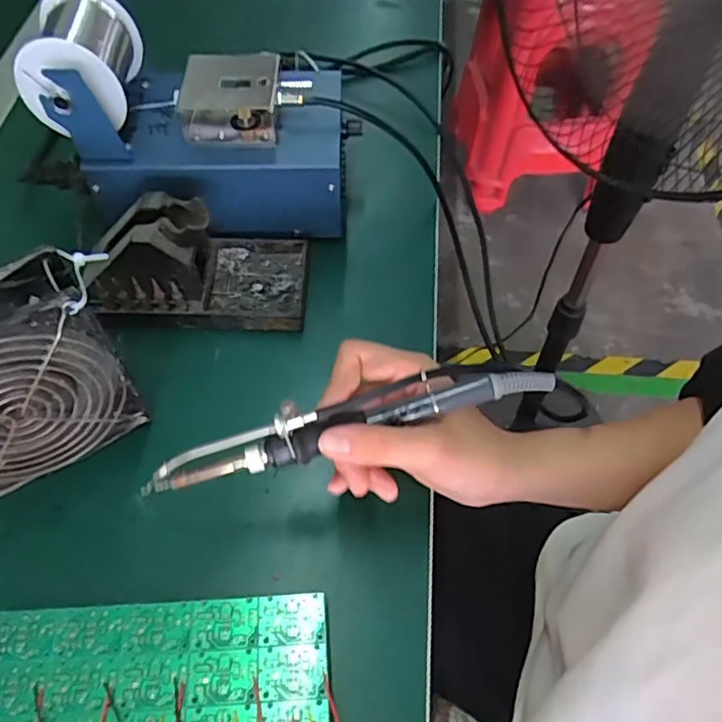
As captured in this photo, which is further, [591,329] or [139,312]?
[591,329]

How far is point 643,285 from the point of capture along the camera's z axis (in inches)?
59.29

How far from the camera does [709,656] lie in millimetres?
222

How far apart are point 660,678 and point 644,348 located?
1.26 meters

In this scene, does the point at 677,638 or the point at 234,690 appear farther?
the point at 234,690

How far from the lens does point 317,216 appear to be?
457 mm

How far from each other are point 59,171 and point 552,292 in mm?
1221

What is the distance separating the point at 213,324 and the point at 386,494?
18.5cm

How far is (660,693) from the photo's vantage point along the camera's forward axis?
236 millimetres

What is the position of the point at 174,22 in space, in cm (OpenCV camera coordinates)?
(-21.6, -38.4, 72.4)

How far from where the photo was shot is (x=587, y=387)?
128.6 cm

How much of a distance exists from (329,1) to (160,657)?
2.231 ft

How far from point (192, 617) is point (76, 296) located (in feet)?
0.56

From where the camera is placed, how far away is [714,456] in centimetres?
27.9

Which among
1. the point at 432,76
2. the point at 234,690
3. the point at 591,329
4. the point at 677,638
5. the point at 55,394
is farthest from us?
the point at 591,329

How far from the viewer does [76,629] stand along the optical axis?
29.0cm

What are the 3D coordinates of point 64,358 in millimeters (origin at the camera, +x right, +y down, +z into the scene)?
(-153, 0, 304)

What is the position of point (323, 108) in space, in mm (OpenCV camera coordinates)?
(-27, -174, 439)

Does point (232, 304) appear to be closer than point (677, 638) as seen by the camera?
No

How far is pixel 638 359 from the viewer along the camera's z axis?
135.6 cm

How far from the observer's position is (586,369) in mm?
1332

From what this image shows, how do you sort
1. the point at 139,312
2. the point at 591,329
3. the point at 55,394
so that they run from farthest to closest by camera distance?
the point at 591,329, the point at 139,312, the point at 55,394

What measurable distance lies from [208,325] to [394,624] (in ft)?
0.77
